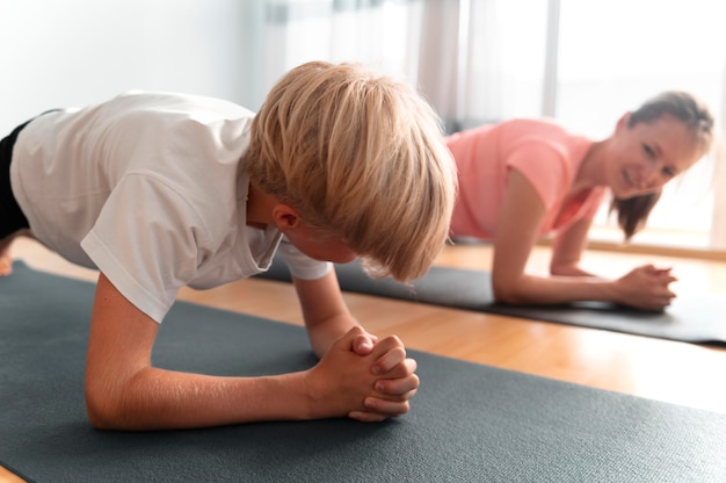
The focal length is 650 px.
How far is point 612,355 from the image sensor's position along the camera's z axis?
3.86ft

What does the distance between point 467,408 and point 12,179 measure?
0.80 meters

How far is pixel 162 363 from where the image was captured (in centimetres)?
106

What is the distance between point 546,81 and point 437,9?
2.00 feet

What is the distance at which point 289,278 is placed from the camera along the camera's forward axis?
186 centimetres

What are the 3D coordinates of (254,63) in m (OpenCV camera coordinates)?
(-0.64, -1.05, 3.86)

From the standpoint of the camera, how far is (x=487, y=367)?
3.55 ft

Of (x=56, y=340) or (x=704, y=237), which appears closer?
(x=56, y=340)

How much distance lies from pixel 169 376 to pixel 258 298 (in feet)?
2.79

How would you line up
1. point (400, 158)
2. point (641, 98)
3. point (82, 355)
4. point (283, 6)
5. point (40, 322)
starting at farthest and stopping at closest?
1. point (283, 6)
2. point (641, 98)
3. point (40, 322)
4. point (82, 355)
5. point (400, 158)

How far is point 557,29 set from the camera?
9.59 ft

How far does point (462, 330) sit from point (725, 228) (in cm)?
178

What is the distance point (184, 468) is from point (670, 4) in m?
2.83

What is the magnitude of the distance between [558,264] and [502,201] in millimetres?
430

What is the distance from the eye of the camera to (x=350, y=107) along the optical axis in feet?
2.31

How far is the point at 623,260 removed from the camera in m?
2.58

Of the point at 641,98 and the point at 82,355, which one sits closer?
the point at 82,355

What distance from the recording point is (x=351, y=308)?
153 cm

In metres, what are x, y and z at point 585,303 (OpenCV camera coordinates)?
(0.54, 0.15, 1.60)

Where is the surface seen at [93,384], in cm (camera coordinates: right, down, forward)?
(-30, 16, 74)

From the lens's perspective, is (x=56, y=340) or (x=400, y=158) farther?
(x=56, y=340)

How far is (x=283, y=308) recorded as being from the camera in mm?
1517

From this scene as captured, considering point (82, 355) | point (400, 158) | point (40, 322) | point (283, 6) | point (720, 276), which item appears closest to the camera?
point (400, 158)
